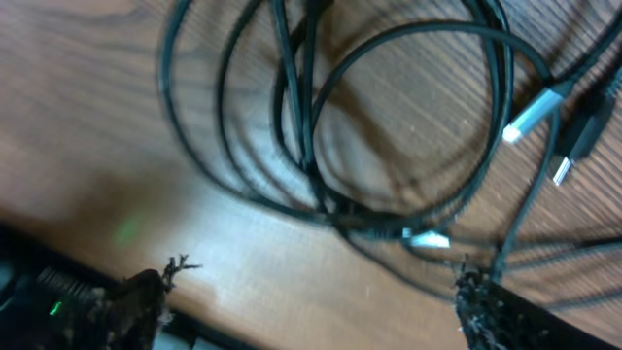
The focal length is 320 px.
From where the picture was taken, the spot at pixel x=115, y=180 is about 203 millimeters away.
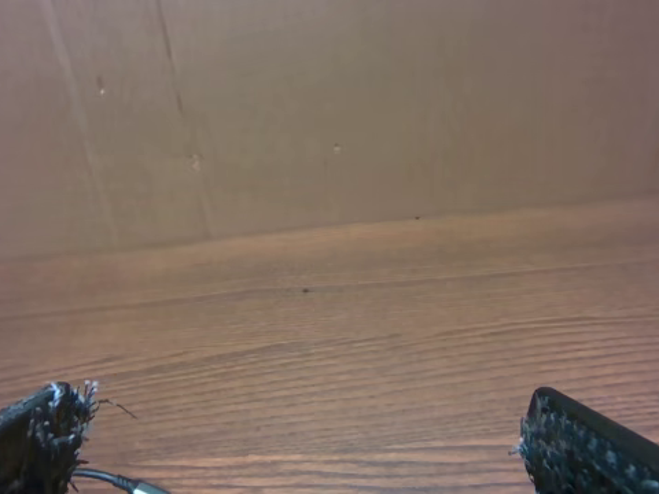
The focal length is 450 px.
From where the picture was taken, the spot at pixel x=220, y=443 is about 313 millimeters away.
